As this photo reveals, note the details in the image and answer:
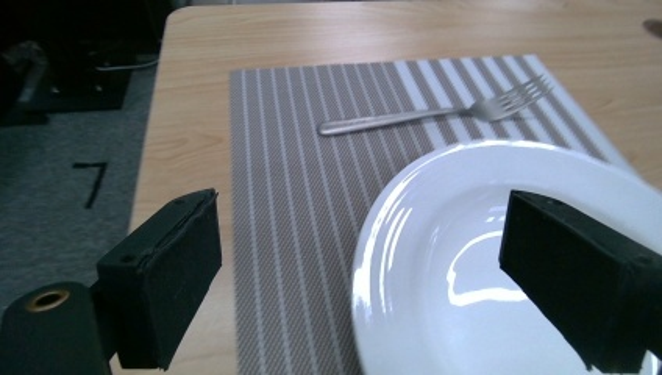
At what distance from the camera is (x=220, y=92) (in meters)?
0.29

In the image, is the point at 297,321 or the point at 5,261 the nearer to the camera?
the point at 297,321

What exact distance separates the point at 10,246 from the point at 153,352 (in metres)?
1.15

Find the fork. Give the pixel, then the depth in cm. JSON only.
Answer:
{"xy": [492, 108], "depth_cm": 29.2}

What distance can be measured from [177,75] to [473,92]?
264 mm

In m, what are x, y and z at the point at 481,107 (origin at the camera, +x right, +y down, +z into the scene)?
(0.130, -0.070, 0.292)

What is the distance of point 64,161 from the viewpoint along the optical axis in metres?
1.04

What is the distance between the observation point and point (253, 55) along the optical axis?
318mm

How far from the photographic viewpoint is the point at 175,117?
0.878ft

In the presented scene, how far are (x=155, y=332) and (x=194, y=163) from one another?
19.6 centimetres

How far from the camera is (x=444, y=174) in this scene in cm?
20.5

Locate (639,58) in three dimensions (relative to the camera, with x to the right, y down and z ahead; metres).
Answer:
(0.322, -0.135, 0.352)

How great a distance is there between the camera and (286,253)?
208mm

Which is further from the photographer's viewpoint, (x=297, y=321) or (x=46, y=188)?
(x=46, y=188)

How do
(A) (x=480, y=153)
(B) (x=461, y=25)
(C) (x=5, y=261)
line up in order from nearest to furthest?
(A) (x=480, y=153), (B) (x=461, y=25), (C) (x=5, y=261)

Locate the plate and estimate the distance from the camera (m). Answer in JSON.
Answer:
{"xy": [469, 258], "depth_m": 0.200}

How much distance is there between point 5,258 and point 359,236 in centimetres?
109.8

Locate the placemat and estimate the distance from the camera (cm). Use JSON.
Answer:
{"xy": [297, 194], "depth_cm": 23.3}

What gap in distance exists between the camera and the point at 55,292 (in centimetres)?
5.8

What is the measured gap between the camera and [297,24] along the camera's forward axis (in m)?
0.35
